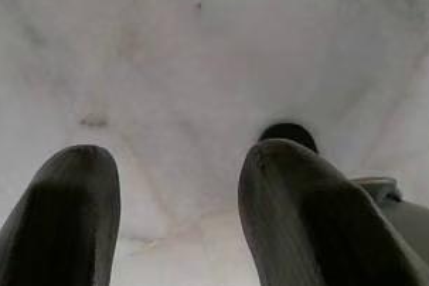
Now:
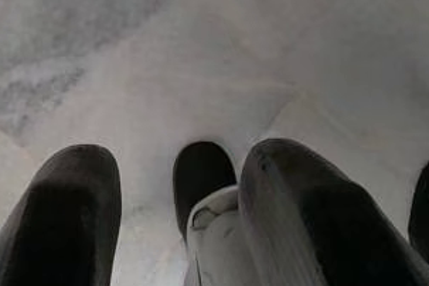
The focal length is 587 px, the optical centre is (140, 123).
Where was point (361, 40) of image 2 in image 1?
out of view
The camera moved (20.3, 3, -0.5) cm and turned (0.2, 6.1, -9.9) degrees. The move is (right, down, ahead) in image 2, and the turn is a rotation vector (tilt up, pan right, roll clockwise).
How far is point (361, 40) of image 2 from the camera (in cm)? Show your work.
Same point in image 1: out of view, so can't triangulate
Depth by eye ≈ 66.5 cm
